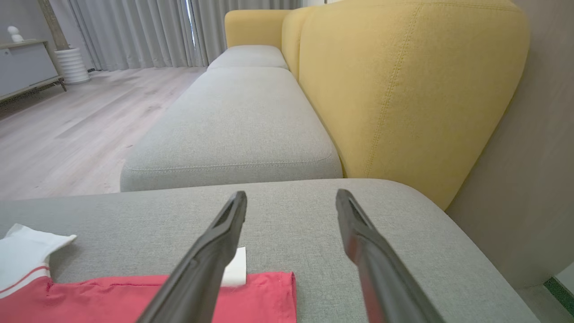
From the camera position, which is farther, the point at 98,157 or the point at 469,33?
the point at 98,157

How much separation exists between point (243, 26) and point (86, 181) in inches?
80.77

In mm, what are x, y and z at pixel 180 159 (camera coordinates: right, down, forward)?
(-249, -47, 515)

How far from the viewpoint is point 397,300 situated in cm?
6.0

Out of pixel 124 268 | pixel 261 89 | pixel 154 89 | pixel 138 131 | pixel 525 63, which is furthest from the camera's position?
pixel 154 89

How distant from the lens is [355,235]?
8.2 centimetres

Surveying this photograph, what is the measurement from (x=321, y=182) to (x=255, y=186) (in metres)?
0.127

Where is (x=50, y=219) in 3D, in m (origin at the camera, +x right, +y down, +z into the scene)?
(-0.358, 0.061, 0.318)

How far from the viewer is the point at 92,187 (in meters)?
0.962

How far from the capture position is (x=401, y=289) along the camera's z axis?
0.204 feet

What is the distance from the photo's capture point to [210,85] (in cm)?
94.2

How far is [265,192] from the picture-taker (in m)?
0.388

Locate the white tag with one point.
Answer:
[236, 267]

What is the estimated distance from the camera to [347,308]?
8.82 inches

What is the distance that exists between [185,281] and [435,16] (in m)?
0.508

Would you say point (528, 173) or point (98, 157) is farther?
point (98, 157)

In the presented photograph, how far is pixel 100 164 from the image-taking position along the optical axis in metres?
1.109

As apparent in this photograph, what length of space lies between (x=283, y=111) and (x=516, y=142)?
582mm
